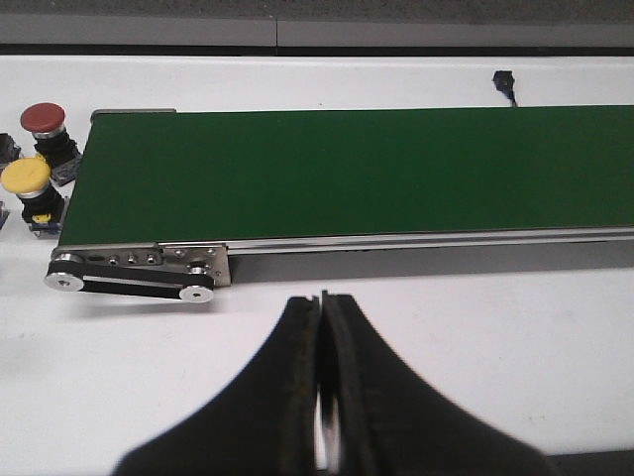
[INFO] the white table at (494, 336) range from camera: 0.424 meters
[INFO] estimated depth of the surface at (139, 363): 0.395 meters
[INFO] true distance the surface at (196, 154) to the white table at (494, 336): 0.309 meters
